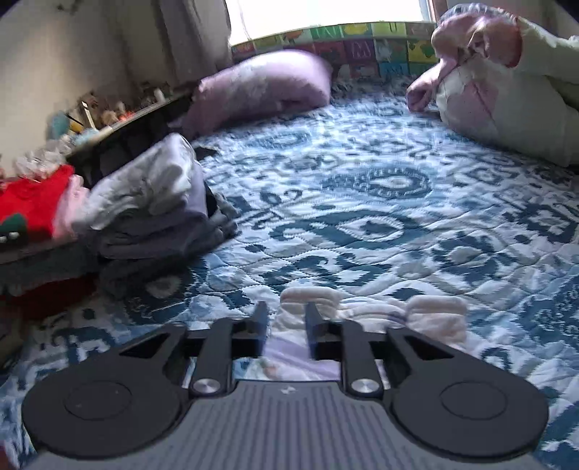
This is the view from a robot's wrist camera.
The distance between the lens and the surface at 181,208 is 14 inches.
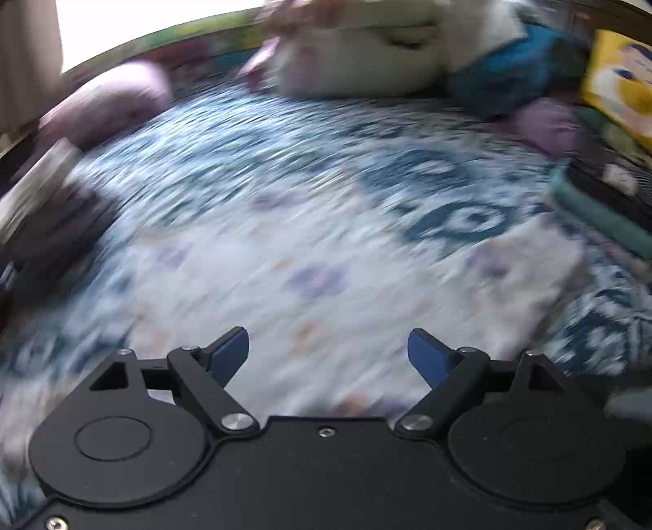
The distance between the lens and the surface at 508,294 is 10 inches.
